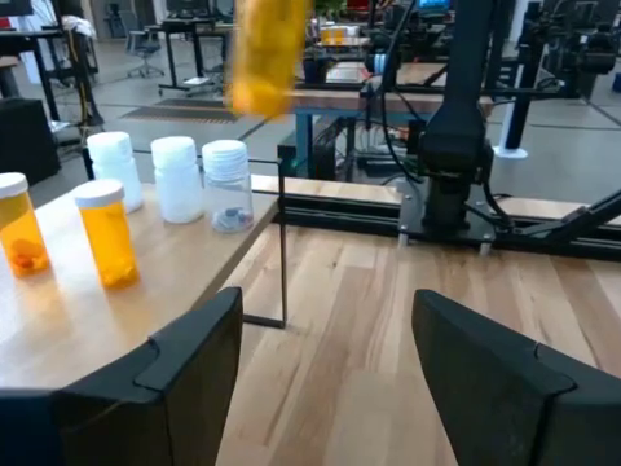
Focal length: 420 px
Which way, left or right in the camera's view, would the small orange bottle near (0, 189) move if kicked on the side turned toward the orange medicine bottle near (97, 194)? left
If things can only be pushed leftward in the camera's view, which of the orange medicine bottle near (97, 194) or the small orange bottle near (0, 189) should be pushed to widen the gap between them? the small orange bottle
